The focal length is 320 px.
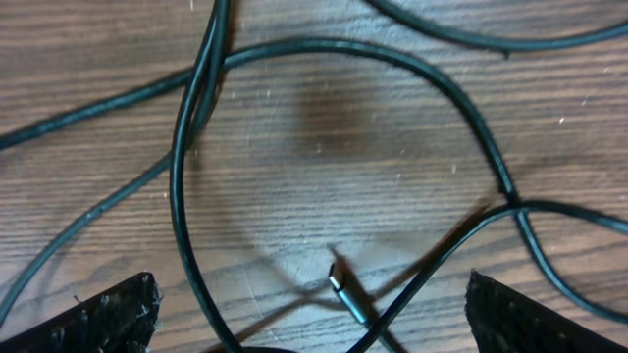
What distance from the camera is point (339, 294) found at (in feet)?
0.479

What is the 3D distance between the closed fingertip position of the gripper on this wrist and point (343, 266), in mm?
51

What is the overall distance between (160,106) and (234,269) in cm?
7.8

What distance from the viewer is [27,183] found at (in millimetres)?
141

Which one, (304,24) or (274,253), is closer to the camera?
(304,24)

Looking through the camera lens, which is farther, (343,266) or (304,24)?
(343,266)

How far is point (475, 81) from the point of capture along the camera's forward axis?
0.119 metres

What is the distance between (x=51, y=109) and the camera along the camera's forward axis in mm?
131

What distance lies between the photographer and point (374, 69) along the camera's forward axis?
120mm

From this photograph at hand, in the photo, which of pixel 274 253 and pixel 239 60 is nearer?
pixel 239 60

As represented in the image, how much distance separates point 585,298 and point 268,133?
159mm

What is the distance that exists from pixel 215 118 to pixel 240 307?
0.090 m

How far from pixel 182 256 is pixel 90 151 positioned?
2.34 inches

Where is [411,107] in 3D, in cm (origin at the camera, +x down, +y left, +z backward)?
(-2.7, -3.7, -12.3)

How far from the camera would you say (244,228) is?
0.465 feet

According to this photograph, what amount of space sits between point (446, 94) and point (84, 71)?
14.2 cm

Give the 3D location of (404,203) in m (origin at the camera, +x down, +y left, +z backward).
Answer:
(0.011, -0.038, -0.134)

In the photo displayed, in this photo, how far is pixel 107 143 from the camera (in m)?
0.134

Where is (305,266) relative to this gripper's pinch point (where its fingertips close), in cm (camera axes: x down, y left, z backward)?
(0.7, 0.3, -5.0)

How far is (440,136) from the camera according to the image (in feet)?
0.412

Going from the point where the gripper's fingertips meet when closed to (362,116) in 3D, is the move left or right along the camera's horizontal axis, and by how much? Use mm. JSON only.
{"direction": "right", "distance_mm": 20}

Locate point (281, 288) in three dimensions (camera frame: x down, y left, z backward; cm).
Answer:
(5.2, 1.6, -15.0)

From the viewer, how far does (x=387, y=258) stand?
142 millimetres

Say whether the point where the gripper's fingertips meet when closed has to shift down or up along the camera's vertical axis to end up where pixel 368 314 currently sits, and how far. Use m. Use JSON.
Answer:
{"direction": "down", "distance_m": 0.031}
